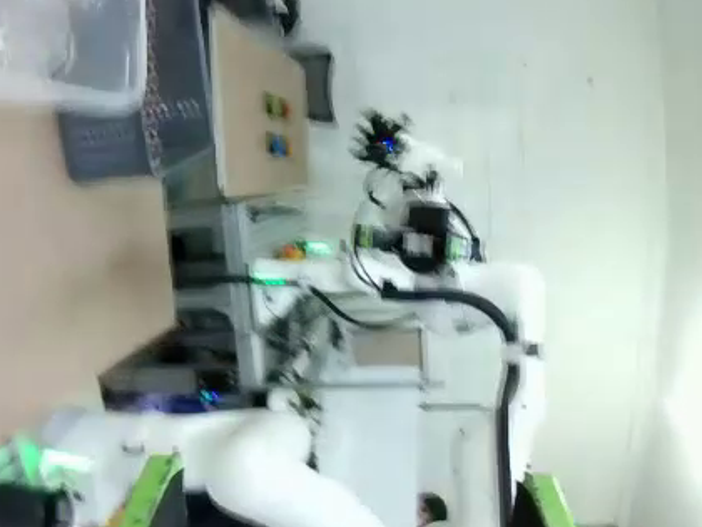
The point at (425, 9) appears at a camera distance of 3.320 m.
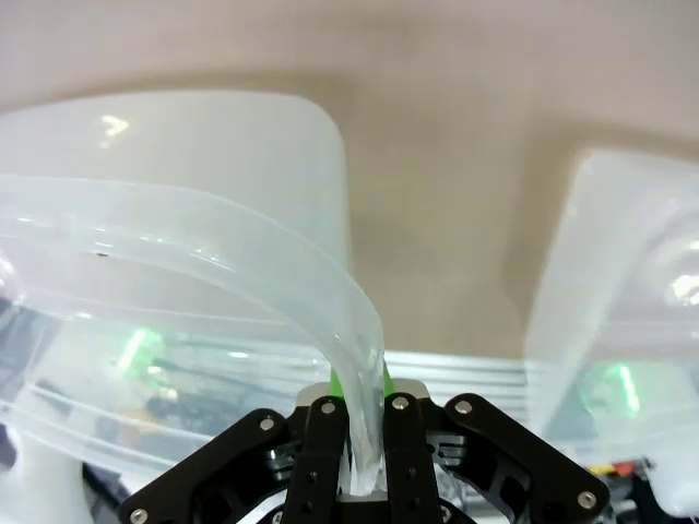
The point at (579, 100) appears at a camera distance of 0.183 m.
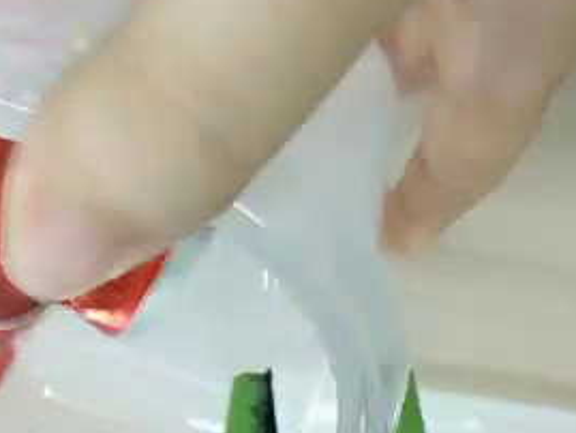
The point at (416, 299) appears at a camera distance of 0.400 m.
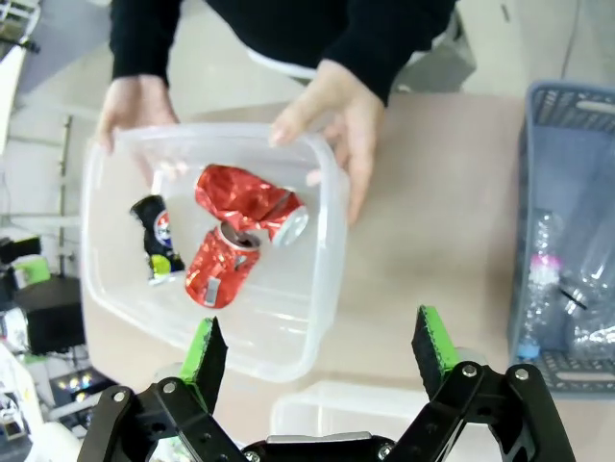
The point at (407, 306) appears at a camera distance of 0.442 m.
